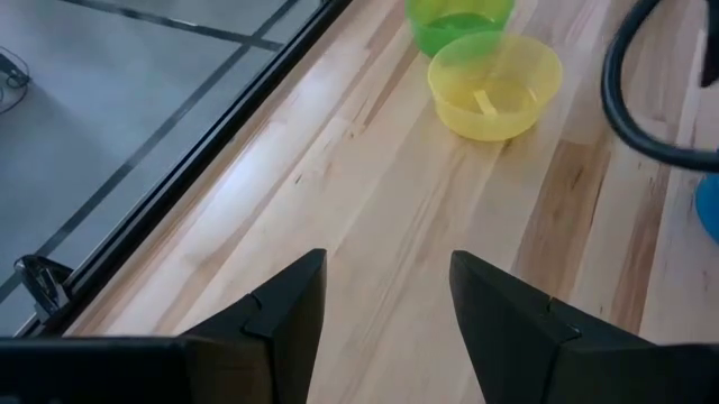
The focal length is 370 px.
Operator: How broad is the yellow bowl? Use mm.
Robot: 115 millimeters
